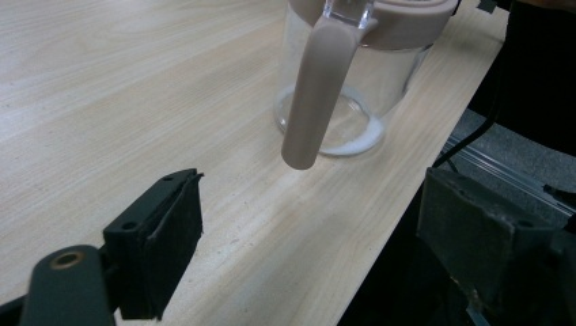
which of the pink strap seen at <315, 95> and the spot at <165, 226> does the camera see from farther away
the pink strap seen at <315, 95>
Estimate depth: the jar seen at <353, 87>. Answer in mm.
145 millimetres.
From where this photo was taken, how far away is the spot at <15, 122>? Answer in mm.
Approximately 166 millimetres.
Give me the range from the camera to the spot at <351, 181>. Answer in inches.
7.0 inches.
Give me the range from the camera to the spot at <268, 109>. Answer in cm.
20.7 centimetres from the camera.
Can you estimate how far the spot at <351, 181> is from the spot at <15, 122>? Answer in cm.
Straight line: 19.5 centimetres.
